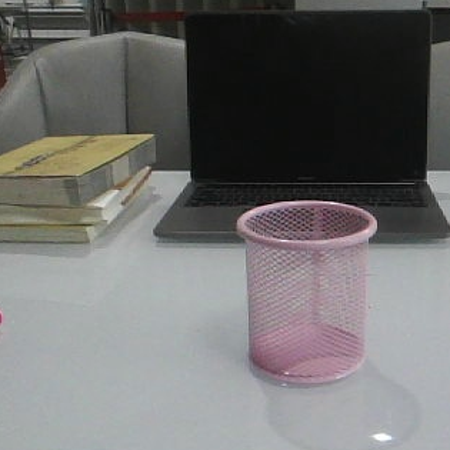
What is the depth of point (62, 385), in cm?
46.3
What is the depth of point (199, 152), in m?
0.889
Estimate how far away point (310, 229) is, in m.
0.495
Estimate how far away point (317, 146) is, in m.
0.886
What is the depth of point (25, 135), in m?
1.176
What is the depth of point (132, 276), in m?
0.636
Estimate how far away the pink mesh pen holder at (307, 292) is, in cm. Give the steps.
Opposite edges: (307, 200), (307, 385)
True size ≈ 13.0 cm
Size in the image = 385 − 200 = 185 px
Focal length ≈ 700 px
Distance from the camera = focal length × true size / size in the image = 700 × 13.0 / 185 = 49.2 cm
